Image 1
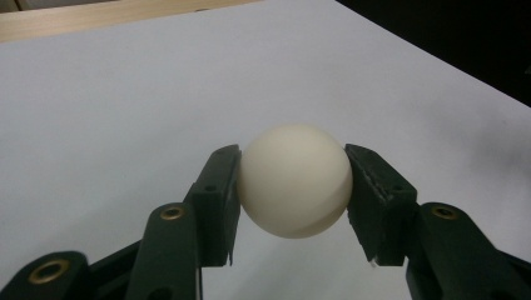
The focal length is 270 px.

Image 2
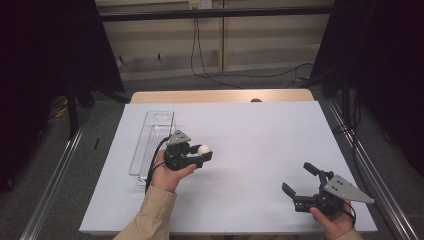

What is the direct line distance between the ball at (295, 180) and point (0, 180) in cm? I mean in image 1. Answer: 20.8 centimetres.
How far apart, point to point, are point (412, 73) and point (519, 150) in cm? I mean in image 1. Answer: 16.1 centimetres.
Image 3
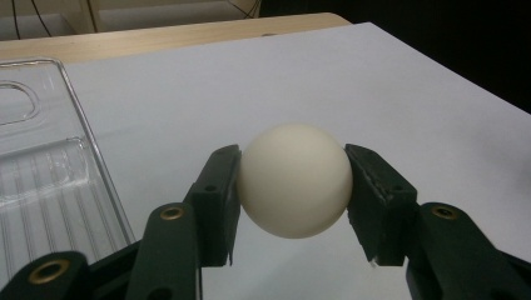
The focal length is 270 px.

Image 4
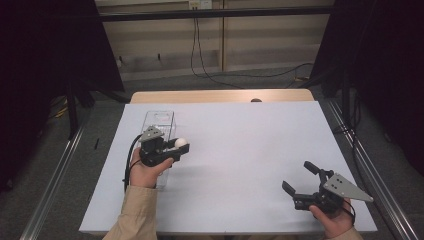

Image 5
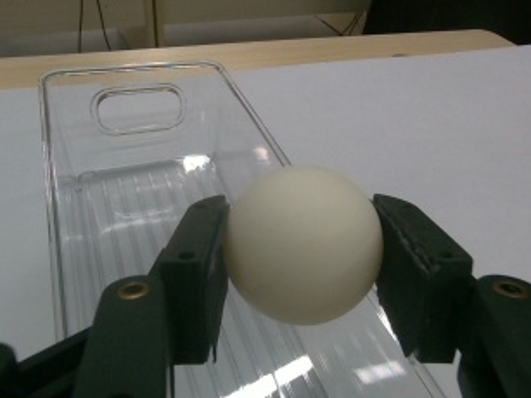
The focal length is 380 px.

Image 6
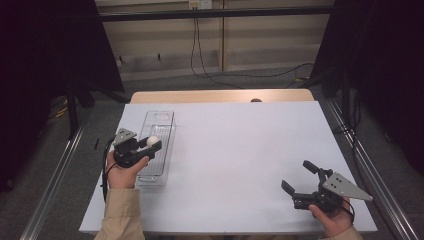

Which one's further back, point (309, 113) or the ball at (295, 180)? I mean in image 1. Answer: Point (309, 113).
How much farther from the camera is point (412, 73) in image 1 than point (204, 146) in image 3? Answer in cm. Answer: 14.2 centimetres.
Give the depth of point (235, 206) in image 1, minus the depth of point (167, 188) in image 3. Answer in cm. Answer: -12.8 centimetres.
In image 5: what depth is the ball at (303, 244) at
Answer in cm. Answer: 6.9 centimetres.
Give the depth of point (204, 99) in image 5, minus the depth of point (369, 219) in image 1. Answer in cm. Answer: 16.7 centimetres.
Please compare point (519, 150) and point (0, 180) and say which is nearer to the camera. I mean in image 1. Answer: Point (0, 180).
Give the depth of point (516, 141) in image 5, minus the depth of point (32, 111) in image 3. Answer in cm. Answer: 12.3 centimetres.
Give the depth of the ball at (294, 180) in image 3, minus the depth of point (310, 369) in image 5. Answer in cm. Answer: -11.3 centimetres.
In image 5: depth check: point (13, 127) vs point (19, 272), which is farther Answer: Point (13, 127).
